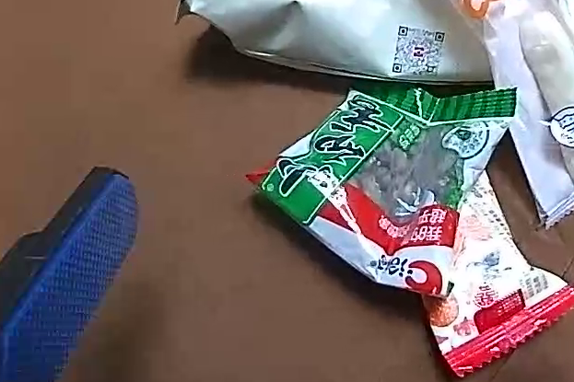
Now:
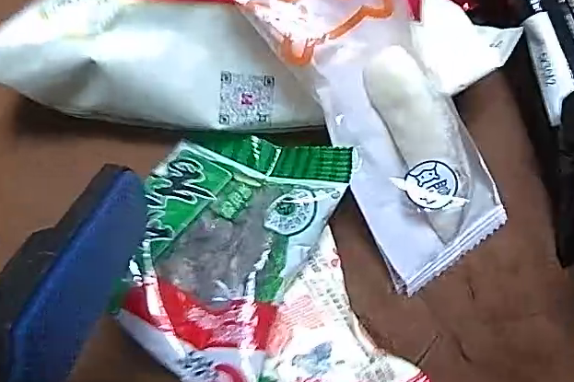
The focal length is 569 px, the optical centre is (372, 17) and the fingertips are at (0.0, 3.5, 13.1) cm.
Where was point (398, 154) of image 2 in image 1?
[543, 102]
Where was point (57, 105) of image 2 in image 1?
[245, 47]
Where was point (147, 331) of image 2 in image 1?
[343, 236]
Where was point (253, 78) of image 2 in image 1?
[426, 33]
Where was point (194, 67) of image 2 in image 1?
[377, 19]
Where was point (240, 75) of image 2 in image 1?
[415, 29]
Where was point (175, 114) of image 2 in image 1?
[355, 60]
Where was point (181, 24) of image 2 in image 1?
out of view
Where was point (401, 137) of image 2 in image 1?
[548, 87]
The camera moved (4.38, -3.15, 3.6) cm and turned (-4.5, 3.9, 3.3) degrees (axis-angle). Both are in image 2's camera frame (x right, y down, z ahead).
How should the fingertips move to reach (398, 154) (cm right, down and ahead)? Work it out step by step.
Same point in image 1: (543, 102)
Lens distortion: small
Corrected for the turn = (543, 102) rotated by (4.5, -3.9, -3.3) degrees = (504, 47)
Disparity in y = 47 - 154 = -107 px
Pixels from centre = 47 - 17 = 30 px
Depth = (focal length · move down - pixels from centre · move ahead) / disparity = (569 · (-3.15) - 30 · 3.6) / (-107) = (-1792.35 - 108) / (-107) = -1900.35 / (-107) = 17.8 cm
Right of the camera = (x - centre x) · depth / focal length = (398 - 372) · 17.8 / 569 = 0.8 cm
Down from the camera = (y - centre y) · depth / focal length = (154 - 17) · 17.8 / 569 = 4.3 cm
Offset = (right, down, depth) - fingertips = (0.8, 4.3, 17.8) - (0.0, 3.5, 13.1) = (0.8, 0.8, 4.7) cm
Between the fingers? no
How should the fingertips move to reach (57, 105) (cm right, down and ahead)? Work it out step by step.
Same point in image 1: (245, 47)
Lens distortion: too large to triangulate
Depth ≈ 16.5 cm
Right of the camera ≈ -10.3 cm
Down from the camera ≈ 2.9 cm
Offset = (right, down, depth) - fingertips = (-10.3, 2.9, 16.5) - (0.0, 3.5, 13.1) = (-10.3, -0.6, 3.4) cm
Between the fingers? no
